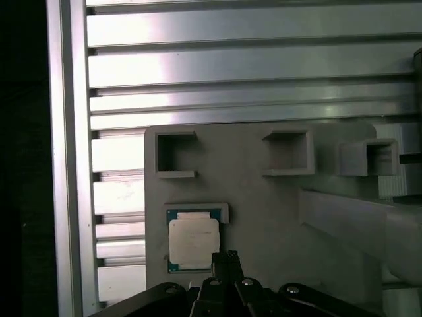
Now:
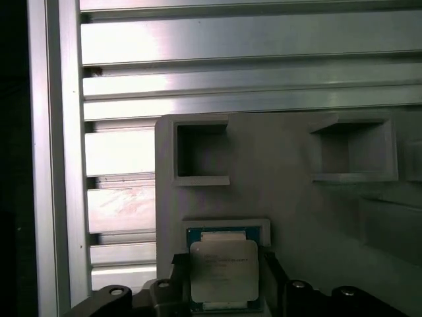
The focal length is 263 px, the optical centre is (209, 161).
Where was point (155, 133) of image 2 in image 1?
[144, 139]
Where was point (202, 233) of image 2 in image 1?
[178, 213]
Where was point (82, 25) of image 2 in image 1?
[89, 57]
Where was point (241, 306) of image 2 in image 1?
[207, 267]
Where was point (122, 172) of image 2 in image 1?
[120, 169]
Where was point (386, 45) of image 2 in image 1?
[322, 71]
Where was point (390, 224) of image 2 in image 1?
[314, 206]
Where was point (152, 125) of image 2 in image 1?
[142, 133]
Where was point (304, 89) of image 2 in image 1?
[259, 105]
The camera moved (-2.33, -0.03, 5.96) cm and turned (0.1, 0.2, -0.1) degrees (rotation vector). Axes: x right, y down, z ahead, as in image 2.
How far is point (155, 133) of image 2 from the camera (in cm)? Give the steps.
In image 1: (144, 139)
Lens distortion: small
Without the rotation = (144, 139) rotated by (-0.1, -0.2, 0.1) degrees = (143, 139)
Shift in x = 143 - 155 = -12 px
Pixels from centre = 143 - 209 = -66 px
Depth = (focal length × move right - pixels from centre × move ahead) / shift = (263 × (-2.33) - (-66) × 5.96) / (-12) = (-612.79 - (-393.36)) / (-12) = -219.43 / (-12) = 18.3 cm
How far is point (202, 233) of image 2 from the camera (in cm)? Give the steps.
In image 1: (178, 213)
Lens distortion: small
Without the rotation = (178, 213) rotated by (-0.1, -0.2, 0.1) degrees = (177, 213)
Shift in x = 177 - 202 = -25 px
Pixels from centre = 177 - 209 = -32 px
Depth = (focal length × move right - pixels from centre × move ahead) / shift = (263 × (-2.33) - (-32) × 5.96) / (-25) = (-612.79 - (-190.72)) / (-25) = -422.07 / (-25) = 16.9 cm
